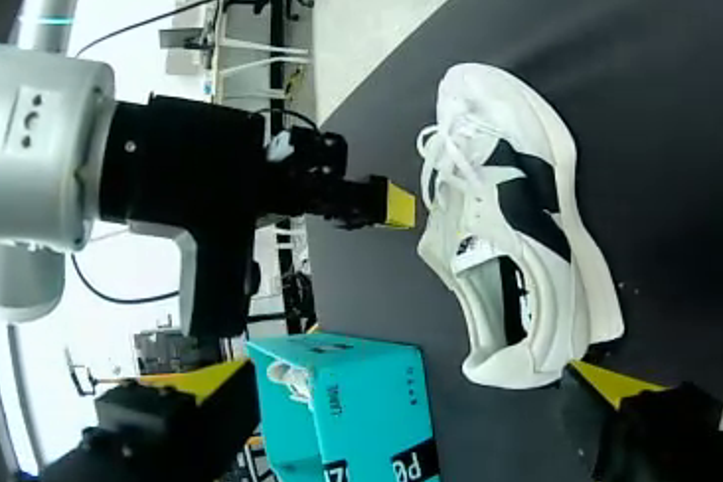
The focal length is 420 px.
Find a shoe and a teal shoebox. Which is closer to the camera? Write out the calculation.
Shoe: at (504, 241), depth ≈ 27.3 cm
Teal shoebox: at (350, 449), depth ≈ 44.1 cm
Compare the depths: 27.3 < 44.1
Closer: shoe
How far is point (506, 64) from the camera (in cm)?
38.3
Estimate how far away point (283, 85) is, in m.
3.549
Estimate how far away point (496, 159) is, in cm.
30.7
